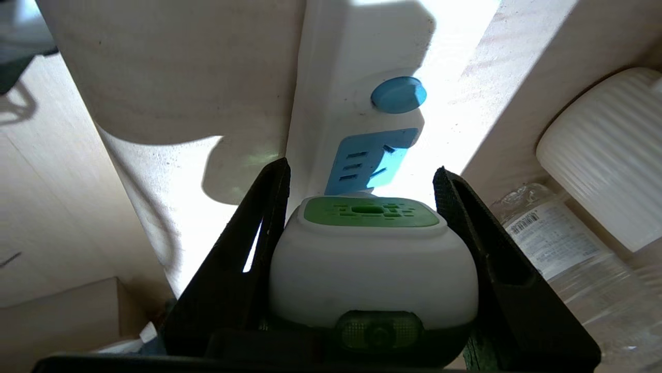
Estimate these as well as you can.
range offset pixel x=85, y=260 behind pixel x=546, y=298 ... 115.2 cm.
range offset pixel x=606, y=200 behind pixel x=573, y=33 ... 4.8 cm.
range offset pixel x=148, y=179 behind pixel x=217, y=262 ... 6.3 cm.
